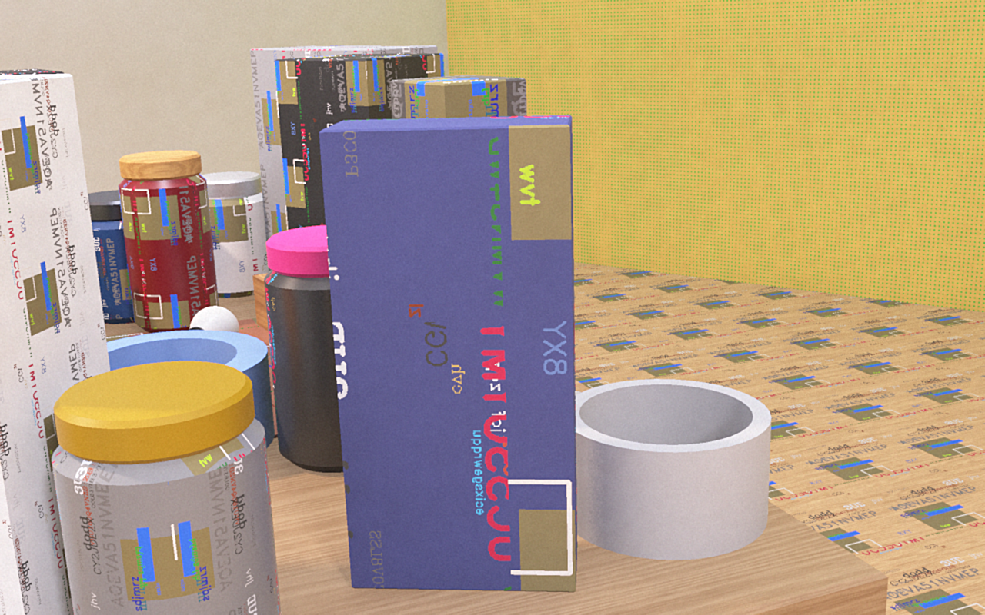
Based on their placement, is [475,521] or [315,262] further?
[315,262]

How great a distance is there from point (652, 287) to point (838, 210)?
2.248ft

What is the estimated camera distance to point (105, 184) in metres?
3.293

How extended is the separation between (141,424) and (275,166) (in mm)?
559

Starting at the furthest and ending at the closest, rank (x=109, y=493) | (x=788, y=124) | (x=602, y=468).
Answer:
(x=788, y=124)
(x=602, y=468)
(x=109, y=493)

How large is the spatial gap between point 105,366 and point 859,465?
2181mm

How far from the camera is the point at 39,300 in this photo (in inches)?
15.43

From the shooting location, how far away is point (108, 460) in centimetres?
34.9

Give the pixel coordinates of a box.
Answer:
(455, 349)

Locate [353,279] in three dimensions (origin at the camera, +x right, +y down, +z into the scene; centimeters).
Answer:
(-5.1, -1.0, 40.6)

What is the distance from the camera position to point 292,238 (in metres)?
0.543

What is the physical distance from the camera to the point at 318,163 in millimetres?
651

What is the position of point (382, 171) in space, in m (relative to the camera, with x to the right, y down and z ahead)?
(-0.039, -0.049, 0.395)

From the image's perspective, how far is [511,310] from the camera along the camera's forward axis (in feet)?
1.325

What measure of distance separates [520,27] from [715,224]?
1.097m

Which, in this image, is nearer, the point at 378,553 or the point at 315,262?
the point at 378,553

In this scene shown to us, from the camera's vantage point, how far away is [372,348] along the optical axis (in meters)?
0.413

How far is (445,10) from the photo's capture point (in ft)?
14.652
